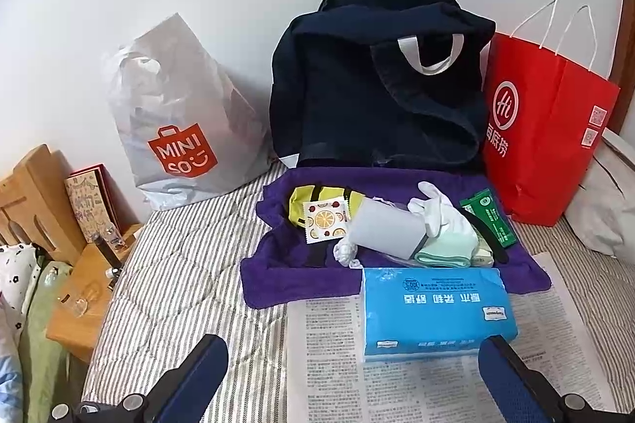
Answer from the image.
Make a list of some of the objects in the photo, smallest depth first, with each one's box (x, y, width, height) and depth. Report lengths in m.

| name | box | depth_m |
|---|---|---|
| blue tissue pack | [364, 267, 154, 94] | 0.275 |
| red paper bag | [483, 30, 136, 196] | 0.311 |
| purple cloth | [240, 167, 311, 142] | 0.331 |
| white plastic bag | [107, 14, 163, 196] | 0.352 |
| red paper bag | [148, 124, 70, 54] | 0.375 |
| white glove | [408, 182, 70, 85] | 0.377 |

